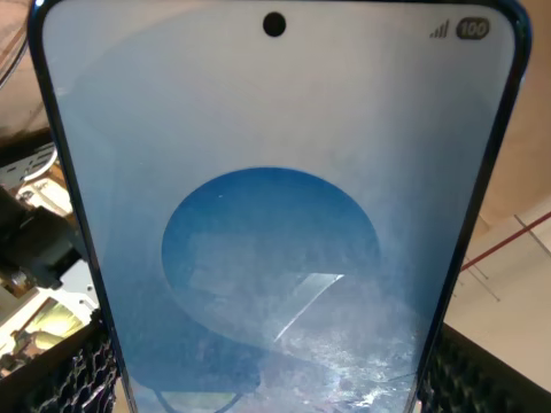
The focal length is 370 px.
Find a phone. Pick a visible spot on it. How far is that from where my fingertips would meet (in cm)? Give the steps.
Where the fingertips would meet: at (267, 339), depth ≈ 9.5 cm
Phone: at (280, 127), depth ≈ 6.5 cm
Ahead = object depth - fingertip depth = 6.5 - 9.5 = -3.0 cm
Right of the fingertips ≈ 0.3 cm
Down from the fingertips ≈ -4.8 cm
Total distance = √(ahead² + right² + down²) = √((-3.0)² + 0.3² + (-4.8)²) = 5.7 cm
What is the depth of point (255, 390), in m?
0.09
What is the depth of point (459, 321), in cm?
335.0
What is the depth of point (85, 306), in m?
0.46
